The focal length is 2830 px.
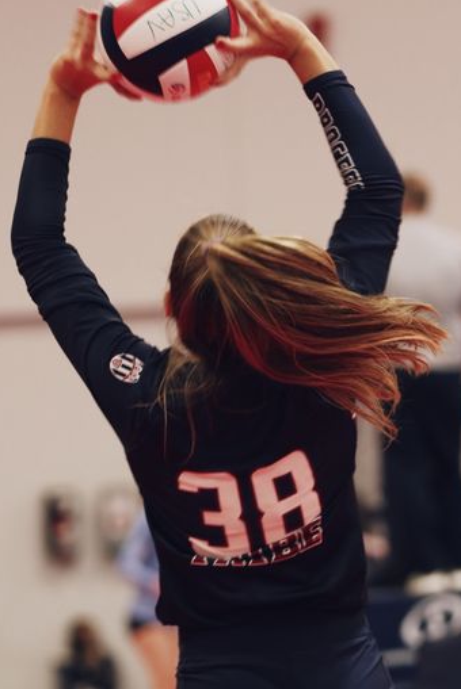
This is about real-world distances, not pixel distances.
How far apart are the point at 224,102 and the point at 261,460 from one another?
59.7ft

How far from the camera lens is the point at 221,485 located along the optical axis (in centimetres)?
455

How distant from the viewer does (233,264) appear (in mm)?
4442

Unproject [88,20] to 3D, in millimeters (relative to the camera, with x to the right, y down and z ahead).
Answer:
(-259, -592, 5164)

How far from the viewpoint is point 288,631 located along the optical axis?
4529 mm

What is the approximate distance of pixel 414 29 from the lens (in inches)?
880

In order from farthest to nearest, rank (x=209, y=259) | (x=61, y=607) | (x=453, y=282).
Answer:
(x=61, y=607) → (x=453, y=282) → (x=209, y=259)

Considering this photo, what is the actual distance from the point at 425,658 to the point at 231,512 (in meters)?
6.20

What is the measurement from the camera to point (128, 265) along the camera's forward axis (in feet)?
74.0

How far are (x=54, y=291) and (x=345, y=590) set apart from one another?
712 mm

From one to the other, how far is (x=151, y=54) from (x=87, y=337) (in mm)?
1156

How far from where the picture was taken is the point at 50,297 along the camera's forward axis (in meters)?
4.77

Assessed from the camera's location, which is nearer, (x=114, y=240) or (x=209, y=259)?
(x=209, y=259)

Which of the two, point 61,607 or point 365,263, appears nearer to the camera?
point 365,263

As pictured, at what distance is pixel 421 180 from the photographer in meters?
12.1

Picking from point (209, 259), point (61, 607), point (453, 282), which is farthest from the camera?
point (61, 607)

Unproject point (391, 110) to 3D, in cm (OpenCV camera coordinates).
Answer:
(127, -186, 2243)

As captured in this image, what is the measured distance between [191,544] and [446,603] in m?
6.93

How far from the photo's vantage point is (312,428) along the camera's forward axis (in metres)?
4.60

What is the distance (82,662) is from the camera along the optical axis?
70.3 feet

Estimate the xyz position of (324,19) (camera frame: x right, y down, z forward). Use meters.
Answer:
(0.74, -2.56, 22.22)

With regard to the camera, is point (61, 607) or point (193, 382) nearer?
point (193, 382)

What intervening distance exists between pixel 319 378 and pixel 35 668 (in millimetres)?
17836
